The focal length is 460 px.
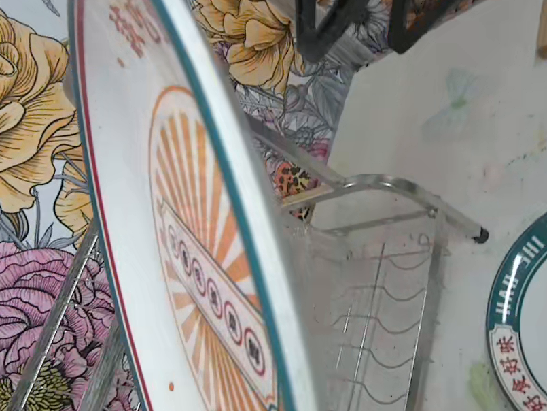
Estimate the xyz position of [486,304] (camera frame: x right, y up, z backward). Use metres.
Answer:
(0.217, -0.094, -0.439)

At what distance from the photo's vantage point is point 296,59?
35.32 inches

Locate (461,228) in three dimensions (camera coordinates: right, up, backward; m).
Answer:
(0.200, -0.022, -0.462)

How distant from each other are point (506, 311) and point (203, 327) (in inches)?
12.88

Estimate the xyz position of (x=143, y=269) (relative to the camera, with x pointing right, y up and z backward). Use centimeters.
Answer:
(-5.7, -2.7, -21.4)

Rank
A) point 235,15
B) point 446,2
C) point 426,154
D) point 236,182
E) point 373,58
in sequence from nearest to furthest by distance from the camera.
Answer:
point 236,182
point 446,2
point 426,154
point 235,15
point 373,58

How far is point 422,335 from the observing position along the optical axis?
0.491 metres

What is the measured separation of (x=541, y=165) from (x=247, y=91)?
1.717 ft

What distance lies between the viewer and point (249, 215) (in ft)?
0.218

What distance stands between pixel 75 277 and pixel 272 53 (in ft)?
1.760

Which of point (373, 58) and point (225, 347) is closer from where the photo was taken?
point (225, 347)

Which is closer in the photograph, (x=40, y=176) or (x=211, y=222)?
(x=211, y=222)

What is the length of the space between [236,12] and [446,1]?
624 millimetres

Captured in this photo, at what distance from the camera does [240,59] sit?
83.5 centimetres

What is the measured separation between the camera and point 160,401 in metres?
0.211

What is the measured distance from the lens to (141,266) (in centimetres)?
21.5

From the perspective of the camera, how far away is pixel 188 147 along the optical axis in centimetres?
14.0

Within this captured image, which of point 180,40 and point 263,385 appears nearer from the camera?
point 180,40

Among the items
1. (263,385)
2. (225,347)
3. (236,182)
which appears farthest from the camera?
(225,347)

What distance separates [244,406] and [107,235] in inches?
4.49

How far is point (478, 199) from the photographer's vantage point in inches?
19.92

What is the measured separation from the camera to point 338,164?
0.817 metres
